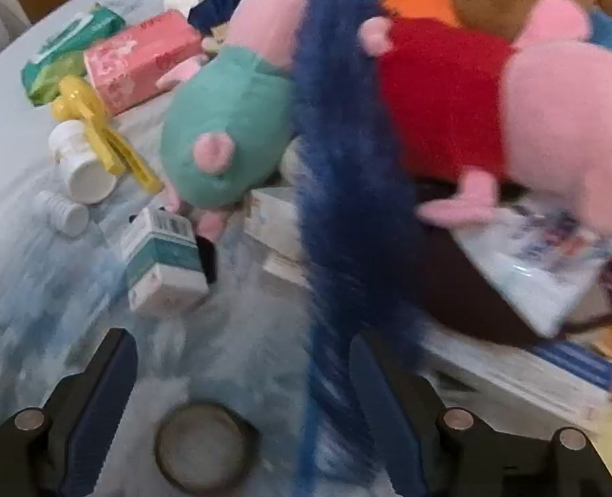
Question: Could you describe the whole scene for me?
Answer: A pale bluish surface is crowded with things, including two pink plush toys, one in teal and one in red, with a long fuzzy dark blue object hanging between them. To the left are a pink packet, a green packet, a yellow plastic item, a white bottle and a small white and teal box. A round dark object lies near the bottom, between the two black gripper fingers.

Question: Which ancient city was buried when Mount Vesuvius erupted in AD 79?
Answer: Pompeii was buried by that eruption, along with nearby towns such as Herculaneum.

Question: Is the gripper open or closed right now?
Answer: The gripper is open, with a wide gap between its fingers.

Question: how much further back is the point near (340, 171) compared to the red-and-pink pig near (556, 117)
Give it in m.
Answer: 0.049 m

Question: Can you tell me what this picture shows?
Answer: It shows a cluttered surface with pink plush toys, small boxes, a fuzzy dark blue object and other odds and ends, seen from just behind a gripper's black fingers.

